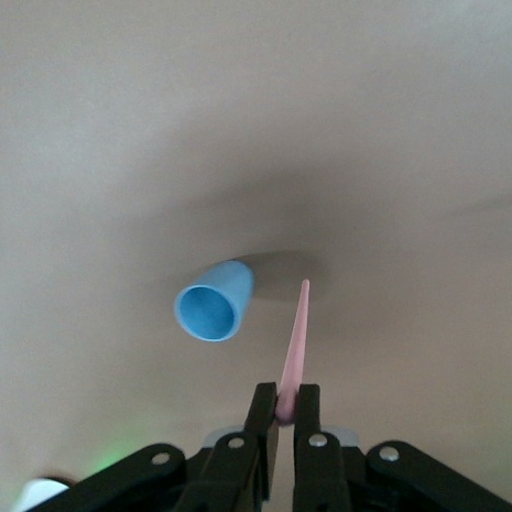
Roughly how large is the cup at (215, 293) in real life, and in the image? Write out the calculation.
Real span ≈ 10.6 cm
Edges: (198, 337), (228, 261)
Span in pixels = √((228 - 198)² + (337 - 261)²) = 82 px
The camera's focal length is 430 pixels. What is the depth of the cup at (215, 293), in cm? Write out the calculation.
Distance = focal length · real span / span in pixels = 430 · 10.6 / 82 = 55.6 cm
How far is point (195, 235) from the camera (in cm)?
58.7
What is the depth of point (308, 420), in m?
0.13
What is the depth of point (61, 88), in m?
0.53
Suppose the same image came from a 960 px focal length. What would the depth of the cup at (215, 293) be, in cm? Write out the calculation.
Distance = focal length · real span / span in pixels = 960 · 10.6 / 82 = 124.1 cm
